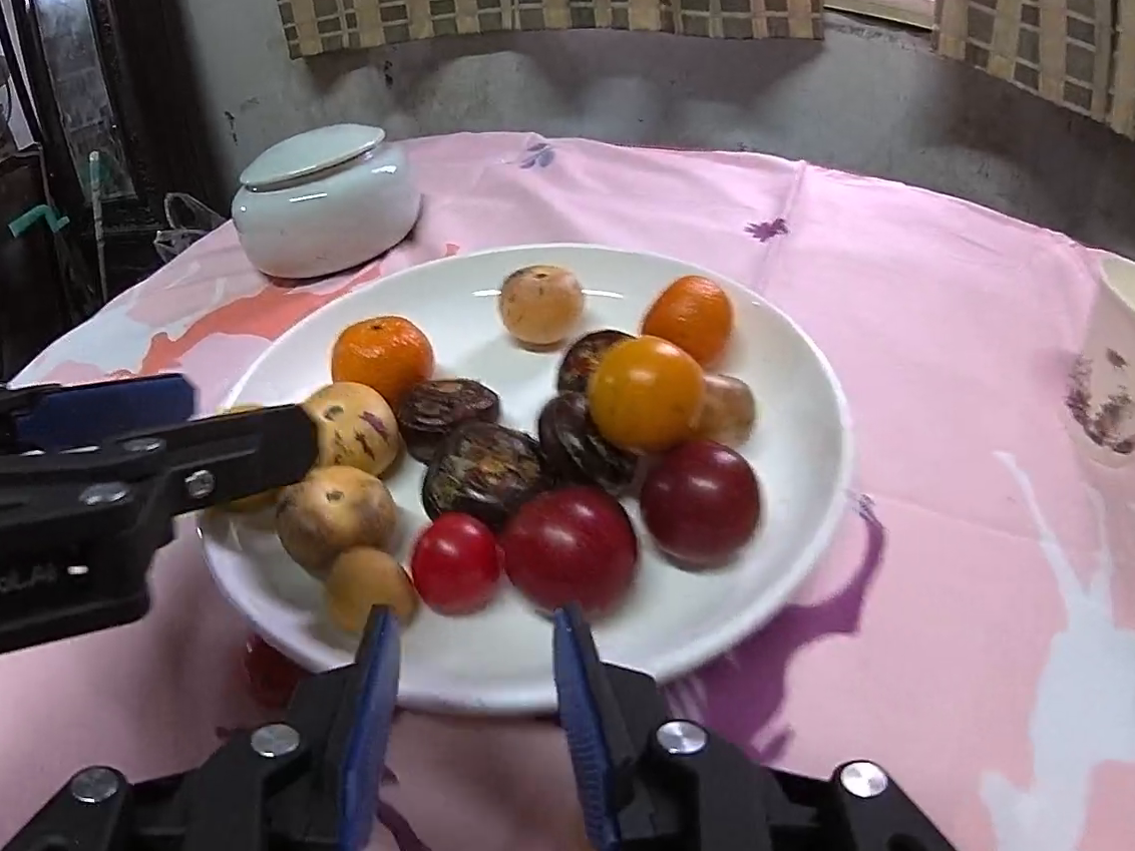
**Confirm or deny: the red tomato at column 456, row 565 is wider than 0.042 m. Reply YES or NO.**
NO

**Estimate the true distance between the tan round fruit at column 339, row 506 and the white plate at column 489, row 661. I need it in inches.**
2.8 in

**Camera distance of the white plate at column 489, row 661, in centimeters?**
18.2 cm

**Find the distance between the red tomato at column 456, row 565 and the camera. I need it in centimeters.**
18.1 cm

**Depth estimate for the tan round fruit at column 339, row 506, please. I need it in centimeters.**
20.0 cm

